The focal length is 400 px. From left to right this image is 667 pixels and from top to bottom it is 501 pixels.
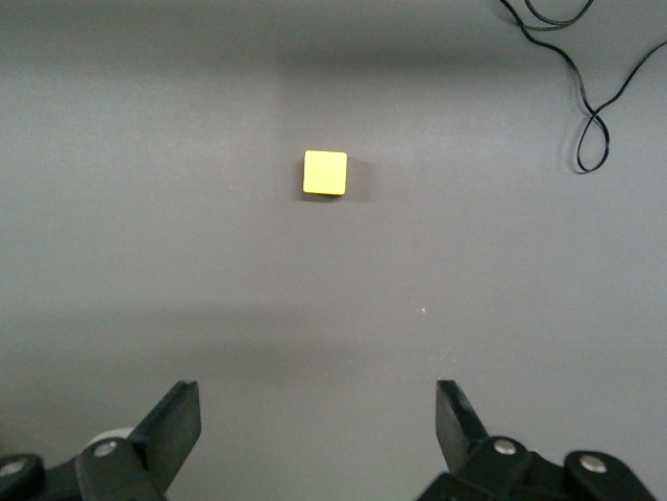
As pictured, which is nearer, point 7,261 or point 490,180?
point 490,180

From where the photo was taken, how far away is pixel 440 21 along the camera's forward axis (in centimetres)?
50.4

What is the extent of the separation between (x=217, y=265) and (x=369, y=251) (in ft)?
0.696

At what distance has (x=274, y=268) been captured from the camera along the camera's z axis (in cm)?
55.9

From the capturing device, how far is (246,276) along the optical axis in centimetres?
56.2

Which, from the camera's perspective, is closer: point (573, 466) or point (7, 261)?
point (573, 466)

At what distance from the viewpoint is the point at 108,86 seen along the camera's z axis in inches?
20.98

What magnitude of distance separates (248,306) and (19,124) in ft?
1.308

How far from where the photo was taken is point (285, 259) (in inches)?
21.90

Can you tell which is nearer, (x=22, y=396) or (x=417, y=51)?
(x=417, y=51)

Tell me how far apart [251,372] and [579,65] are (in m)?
0.599

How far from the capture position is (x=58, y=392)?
60.0cm

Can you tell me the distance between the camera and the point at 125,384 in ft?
1.949

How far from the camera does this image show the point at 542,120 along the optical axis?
516mm

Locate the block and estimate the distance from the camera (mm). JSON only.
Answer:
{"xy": [324, 172], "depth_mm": 487}

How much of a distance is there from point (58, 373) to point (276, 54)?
555 mm

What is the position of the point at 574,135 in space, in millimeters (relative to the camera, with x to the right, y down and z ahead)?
(308, -151, 517)

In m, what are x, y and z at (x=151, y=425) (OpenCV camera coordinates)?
(-0.054, 0.051, 0.117)
